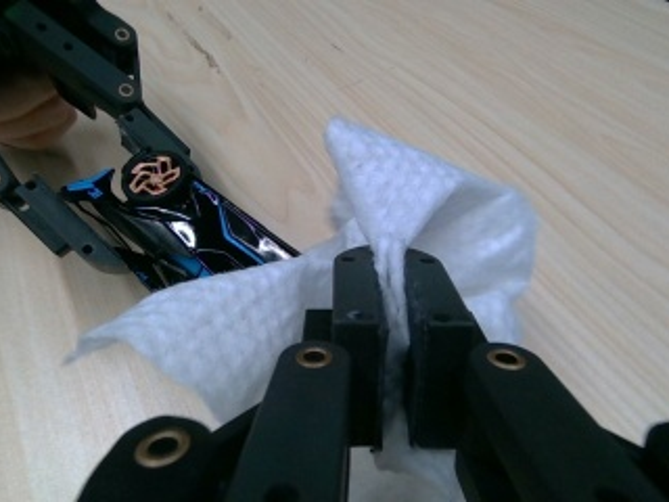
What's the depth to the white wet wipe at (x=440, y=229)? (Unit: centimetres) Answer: 12.8 cm.
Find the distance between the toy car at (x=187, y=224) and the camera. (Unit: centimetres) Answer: 14.8 cm.
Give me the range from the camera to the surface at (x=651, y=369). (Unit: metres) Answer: 0.175 m.
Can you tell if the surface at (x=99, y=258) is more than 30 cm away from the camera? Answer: Nope.
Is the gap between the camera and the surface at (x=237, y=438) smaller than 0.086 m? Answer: Yep.
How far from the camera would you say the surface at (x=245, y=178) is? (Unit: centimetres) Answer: 24.0 cm.
